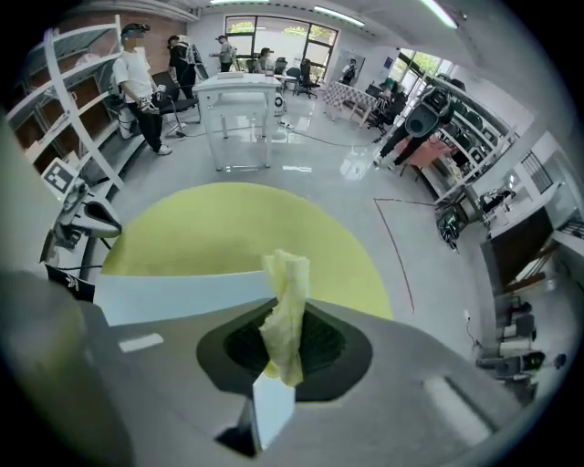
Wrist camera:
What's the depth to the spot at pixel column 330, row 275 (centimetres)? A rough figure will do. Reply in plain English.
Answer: Measured from the camera, the spot at pixel column 330, row 275 is 22 centimetres away.
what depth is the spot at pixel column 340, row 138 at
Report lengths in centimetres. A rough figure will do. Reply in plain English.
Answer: The spot at pixel column 340, row 138 lies at roughly 200 centimetres from the camera.
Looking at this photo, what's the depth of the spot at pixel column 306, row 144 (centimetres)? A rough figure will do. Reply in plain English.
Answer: The depth of the spot at pixel column 306, row 144 is 170 centimetres.
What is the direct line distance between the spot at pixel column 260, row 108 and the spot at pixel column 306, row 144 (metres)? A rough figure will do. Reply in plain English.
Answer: The spot at pixel column 260, row 108 and the spot at pixel column 306, row 144 sit about 0.97 metres from each other.
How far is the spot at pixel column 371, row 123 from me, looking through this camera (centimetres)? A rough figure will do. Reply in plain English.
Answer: The estimated depth of the spot at pixel column 371, row 123 from the camera is 266 centimetres.
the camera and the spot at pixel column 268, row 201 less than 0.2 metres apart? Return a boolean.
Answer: false
